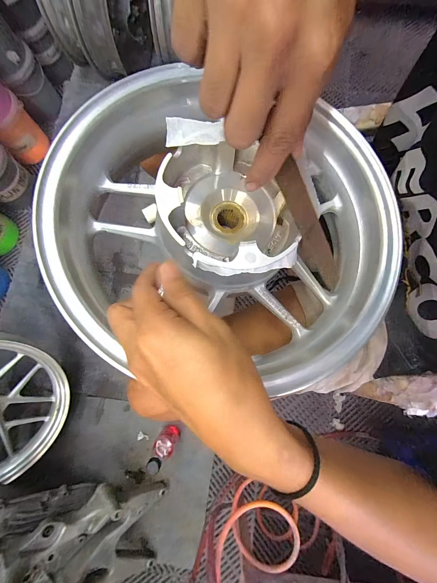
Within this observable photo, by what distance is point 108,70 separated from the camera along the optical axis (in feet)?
2.784

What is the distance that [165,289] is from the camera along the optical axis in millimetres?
180

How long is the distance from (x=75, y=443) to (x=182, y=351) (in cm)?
83.0

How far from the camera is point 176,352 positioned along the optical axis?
14.6cm

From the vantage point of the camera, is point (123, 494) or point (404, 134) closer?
point (404, 134)

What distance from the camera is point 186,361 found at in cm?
14.5

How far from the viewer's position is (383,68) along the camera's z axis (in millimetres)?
370

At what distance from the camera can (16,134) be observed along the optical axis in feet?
2.644

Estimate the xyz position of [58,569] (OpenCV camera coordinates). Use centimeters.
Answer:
(-35.6, 61.8, 57.6)

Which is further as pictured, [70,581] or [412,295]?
[70,581]

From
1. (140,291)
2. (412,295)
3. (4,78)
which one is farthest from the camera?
(4,78)

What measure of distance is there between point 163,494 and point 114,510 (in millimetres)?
181

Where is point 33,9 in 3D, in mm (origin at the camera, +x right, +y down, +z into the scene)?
(-541, -826, 759)

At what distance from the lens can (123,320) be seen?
0.182 meters

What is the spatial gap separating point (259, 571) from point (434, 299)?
1.681 feet

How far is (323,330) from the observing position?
0.887ft

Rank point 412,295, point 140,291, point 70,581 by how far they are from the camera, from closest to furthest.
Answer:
point 140,291 < point 412,295 < point 70,581

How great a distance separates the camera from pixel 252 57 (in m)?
0.125

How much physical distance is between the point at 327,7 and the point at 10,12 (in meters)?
1.143

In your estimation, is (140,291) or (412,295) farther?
(412,295)

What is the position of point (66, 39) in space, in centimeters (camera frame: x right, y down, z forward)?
(-47.8, -79.4, 81.7)

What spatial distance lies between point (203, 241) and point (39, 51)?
1129mm

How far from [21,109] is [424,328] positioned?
1.149m
